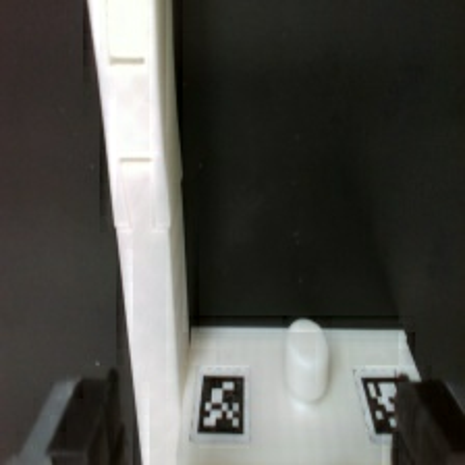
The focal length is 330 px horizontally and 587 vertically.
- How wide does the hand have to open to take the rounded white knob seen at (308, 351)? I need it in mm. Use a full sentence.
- To grasp the rounded white knob seen at (308, 351), the gripper must open about 20 mm.
